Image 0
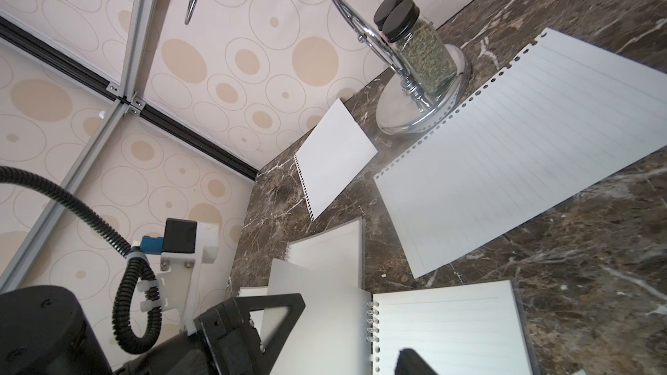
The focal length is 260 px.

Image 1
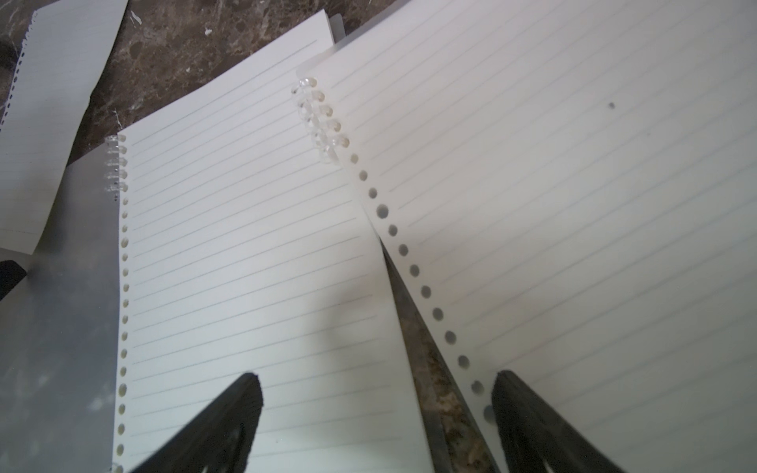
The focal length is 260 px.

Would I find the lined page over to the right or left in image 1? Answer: Left.
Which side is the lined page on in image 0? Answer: Right.
